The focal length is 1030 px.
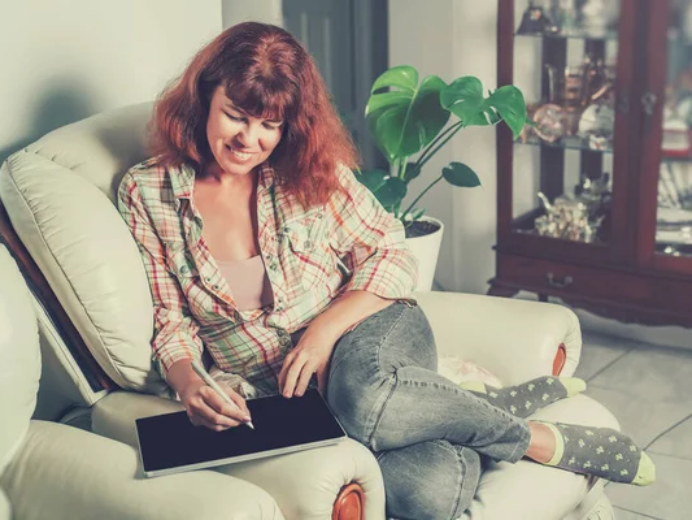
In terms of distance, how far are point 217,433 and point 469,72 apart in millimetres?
2078

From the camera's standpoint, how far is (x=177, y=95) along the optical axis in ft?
5.96

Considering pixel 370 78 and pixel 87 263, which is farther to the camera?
pixel 370 78

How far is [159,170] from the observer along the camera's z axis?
1.81 m

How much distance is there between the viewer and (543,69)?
10.2 feet

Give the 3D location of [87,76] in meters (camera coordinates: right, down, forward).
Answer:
(-0.53, -0.38, 2.12)

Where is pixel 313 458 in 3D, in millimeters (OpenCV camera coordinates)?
(-45, 277, 1444)

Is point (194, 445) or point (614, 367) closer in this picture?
point (194, 445)

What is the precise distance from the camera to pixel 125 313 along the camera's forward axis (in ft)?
5.53

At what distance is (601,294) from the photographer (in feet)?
10.2

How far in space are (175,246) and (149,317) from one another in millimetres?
134

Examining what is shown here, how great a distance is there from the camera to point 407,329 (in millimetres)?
1837

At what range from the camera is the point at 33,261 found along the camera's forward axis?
1.67 meters

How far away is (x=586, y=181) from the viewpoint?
310 cm

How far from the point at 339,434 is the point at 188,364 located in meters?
0.33

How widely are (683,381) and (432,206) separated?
104 cm

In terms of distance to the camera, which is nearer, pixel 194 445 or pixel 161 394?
pixel 194 445

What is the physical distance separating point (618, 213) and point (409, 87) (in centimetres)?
78

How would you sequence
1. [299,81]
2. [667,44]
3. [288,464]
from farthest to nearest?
[667,44]
[299,81]
[288,464]

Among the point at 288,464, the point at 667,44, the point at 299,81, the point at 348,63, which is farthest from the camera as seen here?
the point at 348,63

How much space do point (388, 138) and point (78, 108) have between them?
86 cm

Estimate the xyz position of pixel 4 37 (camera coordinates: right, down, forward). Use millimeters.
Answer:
(-627, -409, 1894)

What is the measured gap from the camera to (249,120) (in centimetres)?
174
